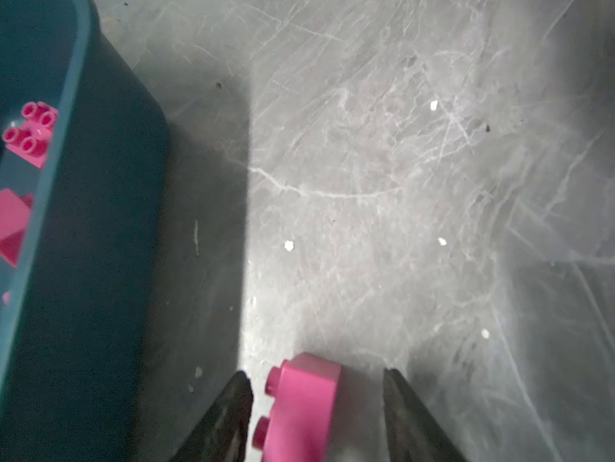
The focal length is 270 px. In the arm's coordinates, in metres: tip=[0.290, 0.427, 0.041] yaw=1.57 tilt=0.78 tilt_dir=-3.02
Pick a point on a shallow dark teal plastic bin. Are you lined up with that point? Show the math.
Shallow dark teal plastic bin: at (27, 410)
Spot straight below the gripper: (310, 383)
Offset right in the image ≈ -0.079 m
Offset up in the image ≈ -0.003 m
Image right, in the arm's axes = (cos(yaw), sin(yaw)) = (cos(1.57), sin(1.57)) = (0.001, 1.000)
Image up, in the arm's axes = (-sin(yaw), cos(yaw)) = (-1.000, 0.001)
Move = offset right · image right + offset up · image up = -0.079 · (0.001, 1.000) + (-0.003) · (-1.000, 0.001) = (0.003, -0.079) m
Target = tip + move = (0.290, 0.427) + (0.003, -0.079) = (0.293, 0.348) m
Length of the move = √(0.003² + (-0.079)²) = 0.079 m
Lined up (within 0.02 m)? 0.079 ≥ 0.02, so no
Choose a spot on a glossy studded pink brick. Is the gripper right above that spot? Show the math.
Glossy studded pink brick: at (289, 439)
Spot straight below the gripper: (310, 383)
Offset right in the image ≈ -0.006 m
Offset up in the image ≈ -0.014 m
Image right, in the arm's axes = (cos(yaw), sin(yaw)) = (cos(1.57), sin(1.57)) = (0.001, 1.000)
Image up, in the arm's axes = (-sin(yaw), cos(yaw)) = (-1.000, 0.001)
Move = offset right · image right + offset up · image up = -0.006 · (0.001, 1.000) + (-0.014) · (-1.000, 0.001) = (0.014, -0.006) m
Target = tip + move = (0.290, 0.427) + (0.014, -0.006) = (0.304, 0.421) m
Length of the move = √(0.014² + (-0.006)²) = 0.015 m
Lined up (within 0.02 m)? 0.015 < 0.02, so yes
